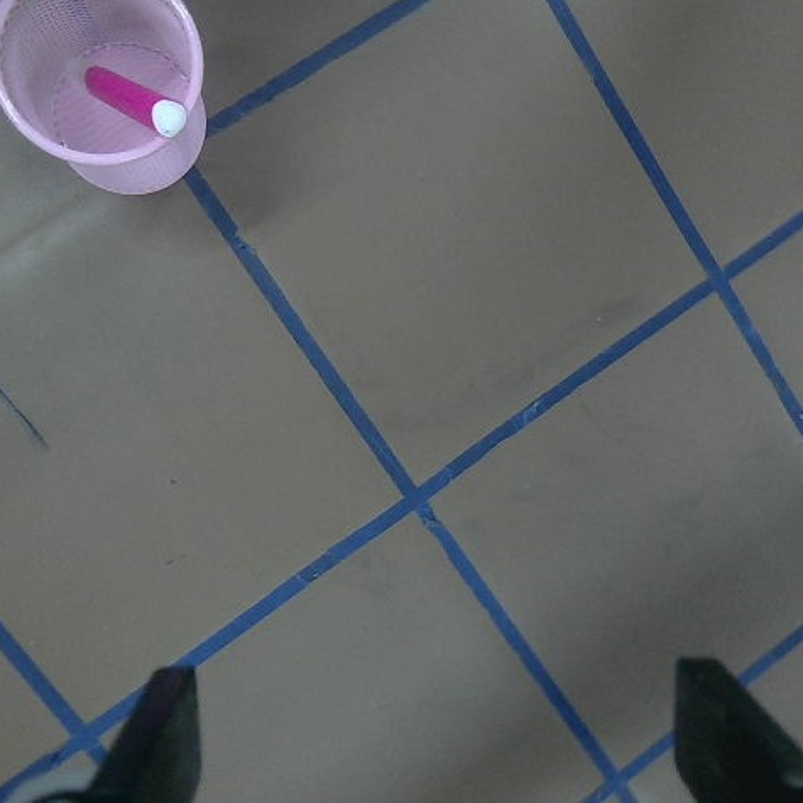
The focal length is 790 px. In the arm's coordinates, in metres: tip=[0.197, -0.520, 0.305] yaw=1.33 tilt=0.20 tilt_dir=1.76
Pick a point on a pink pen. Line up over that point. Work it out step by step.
Pink pen: at (139, 102)
Spot straight below the gripper: (299, 482)
Offset right in the picture ≈ -0.075 m
Offset up in the picture ≈ 0.183 m
Picture right, in the arm's axes = (cos(yaw), sin(yaw)) = (cos(1.33), sin(1.33)) = (0.238, 0.971)
Picture up, in the arm's axes = (-sin(yaw), cos(yaw)) = (-0.971, 0.238)
Move = offset right × picture right + offset up × picture up = -0.075 × (0.238, 0.971) + 0.183 × (-0.971, 0.238) = (-0.196, -0.029) m
New position = tip + move = (0.197, -0.520) + (-0.196, -0.029) = (0.001, -0.549) m
Distance to move = √((-0.196)² + (-0.029)²) = 0.198 m
Already lined up (within 0.02 m)? 0.198 ≥ 0.02, so no
